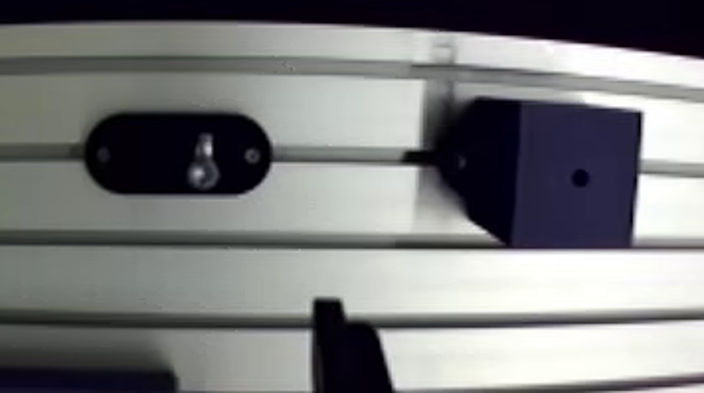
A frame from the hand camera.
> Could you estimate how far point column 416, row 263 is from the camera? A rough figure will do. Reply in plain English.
45 centimetres, roughly.
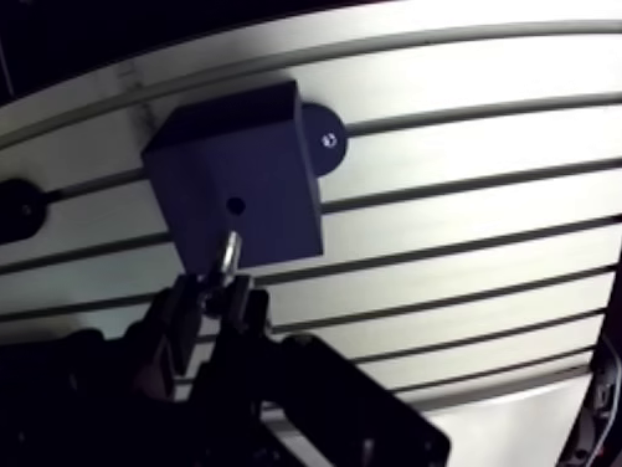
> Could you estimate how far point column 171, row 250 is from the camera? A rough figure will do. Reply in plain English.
33 centimetres, roughly.
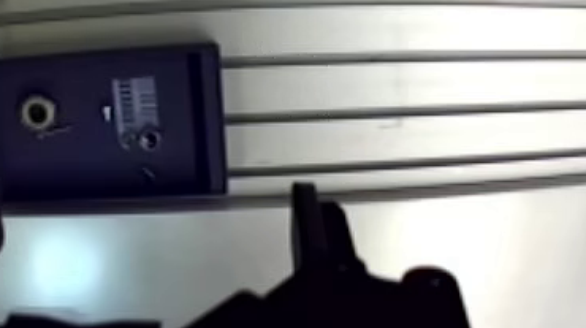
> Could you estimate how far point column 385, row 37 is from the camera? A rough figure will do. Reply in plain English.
51 centimetres, roughly.
